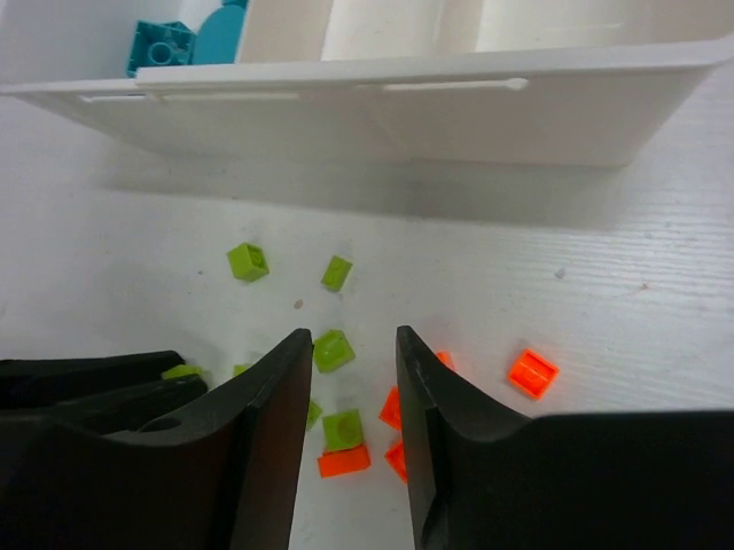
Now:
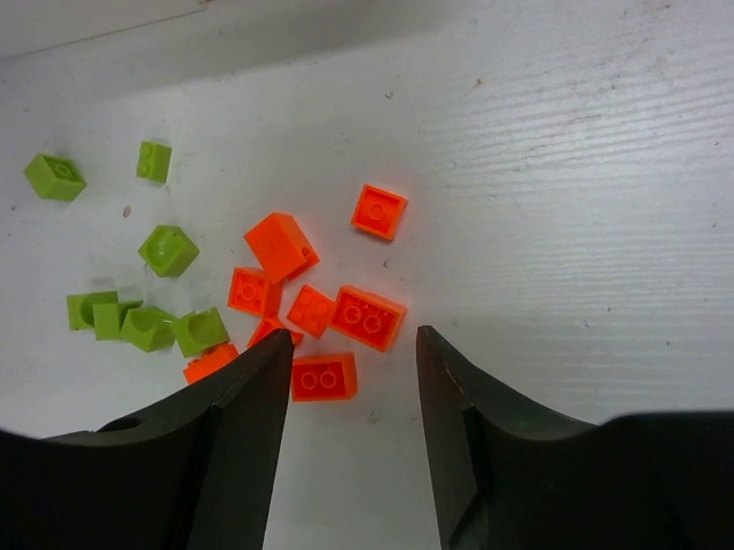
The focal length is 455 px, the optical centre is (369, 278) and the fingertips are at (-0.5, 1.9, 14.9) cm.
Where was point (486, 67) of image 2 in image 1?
[654, 275]
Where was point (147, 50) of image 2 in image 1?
[351, 181]
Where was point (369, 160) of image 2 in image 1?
[530, 325]
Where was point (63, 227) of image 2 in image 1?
[238, 300]
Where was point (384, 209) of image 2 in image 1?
[539, 373]
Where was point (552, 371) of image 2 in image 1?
out of view
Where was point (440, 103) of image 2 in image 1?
[605, 295]
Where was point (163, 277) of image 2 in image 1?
[321, 372]
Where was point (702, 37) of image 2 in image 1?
out of view
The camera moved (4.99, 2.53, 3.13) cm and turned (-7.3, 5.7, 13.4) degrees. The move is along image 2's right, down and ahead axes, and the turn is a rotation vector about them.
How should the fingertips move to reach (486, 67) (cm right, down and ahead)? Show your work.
Same point in image 1: (654, 275)
Lens distortion: small
With the camera's turn undone = (654, 275) rotated by (7.3, -5.7, -13.4) degrees = (585, 160)
Disparity in x = 585 - 486 = 99 px
Pixels from centre = 585 - 369 = 216 px
Depth = (focal length × move right - pixels from centre × move ahead) / disparity = (455 × 4.99 - 216 × 3.13) / 99 = (2270.45 - 676.08) / 99 = 1594.37 / 99 = 16.1 cm
Right of the camera = (x - centre x) × depth / focal length = (486 - 369) × 16.1 / 455 = 4.1 cm
Down from the camera = (y - centre y) × depth / focal length = (67 - 278) × 16.1 / 455 = -7.5 cm
From the fingertips = (right, down, depth) - fingertips = (4.1, -7.5, 16.1) - (-0.5, 1.9, 14.9) = (4.6, -9.4, 1.2) cm
If I closed now, would that point be between the fingertips? no
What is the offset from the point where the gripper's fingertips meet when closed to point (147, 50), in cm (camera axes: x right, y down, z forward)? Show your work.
Same point in image 1: (351, 181)
Lens distortion: small
With the camera's turn undone = (351, 181) rotated by (7.3, -5.7, -13.4) degrees = (274, 130)
Disparity in x = 274 - 147 = 127 px
Pixels from centre = 274 - 369 = -95 px
Depth = (focal length × move right - pixels from centre × move ahead) / disparity = (455 × 4.99 - (-95) × 3.13) / 127 = (2270.45 - (-297.35)) / 127 = 2567.8 / 127 = 20.2 cm
Right of the camera ≈ -10.0 cm
Down from the camera ≈ -10.2 cm
From the fingertips = (right, down, depth) - fingertips = (-10.0, -10.2, 20.2) - (-0.5, 1.9, 14.9) = (-9.5, -12.1, 5.3) cm
If I closed now, would that point be between the fingertips? no
